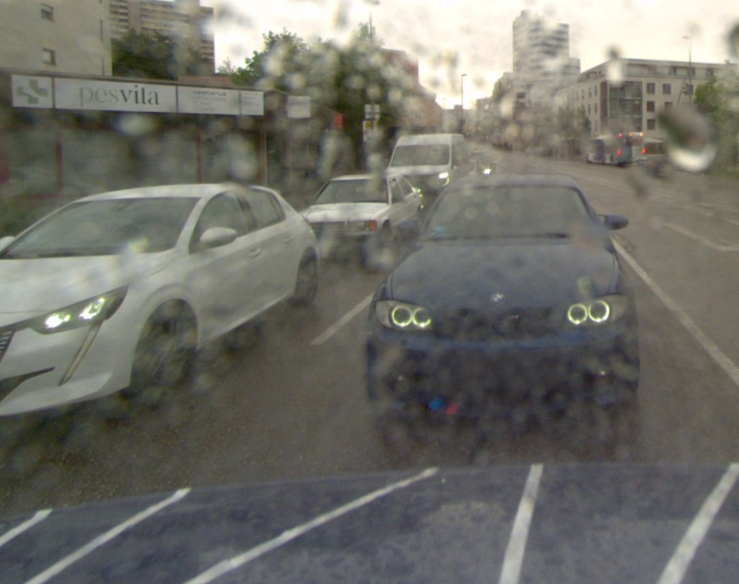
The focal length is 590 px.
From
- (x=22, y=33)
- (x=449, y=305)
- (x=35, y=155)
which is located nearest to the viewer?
(x=449, y=305)

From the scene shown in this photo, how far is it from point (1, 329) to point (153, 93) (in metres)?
16.4

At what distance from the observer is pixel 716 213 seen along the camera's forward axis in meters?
13.9

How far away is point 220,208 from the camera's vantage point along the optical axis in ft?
19.6

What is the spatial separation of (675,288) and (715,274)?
3.56ft

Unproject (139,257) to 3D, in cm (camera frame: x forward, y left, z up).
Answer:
(622, 195, 38)

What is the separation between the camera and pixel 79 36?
143 feet

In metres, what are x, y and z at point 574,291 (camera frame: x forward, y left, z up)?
(3.62, -1.29, -0.03)

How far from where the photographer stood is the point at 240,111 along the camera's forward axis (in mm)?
20745

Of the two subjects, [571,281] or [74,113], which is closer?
[571,281]

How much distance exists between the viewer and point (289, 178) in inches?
1257

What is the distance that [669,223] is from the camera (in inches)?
494

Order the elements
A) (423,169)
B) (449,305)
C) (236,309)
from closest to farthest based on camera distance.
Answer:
1. (449,305)
2. (236,309)
3. (423,169)

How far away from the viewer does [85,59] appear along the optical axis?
44637 millimetres

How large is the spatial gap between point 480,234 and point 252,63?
141 ft

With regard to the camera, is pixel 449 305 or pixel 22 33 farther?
pixel 22 33

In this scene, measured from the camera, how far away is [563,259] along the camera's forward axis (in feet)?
13.9

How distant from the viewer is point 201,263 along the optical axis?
5.18 m

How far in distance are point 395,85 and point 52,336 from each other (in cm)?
4511

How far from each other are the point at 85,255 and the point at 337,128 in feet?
102

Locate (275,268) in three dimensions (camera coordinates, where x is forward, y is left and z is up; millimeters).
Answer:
(6425, 832, 261)

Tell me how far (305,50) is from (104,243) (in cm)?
4380

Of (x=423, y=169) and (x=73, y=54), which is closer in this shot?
(x=423, y=169)
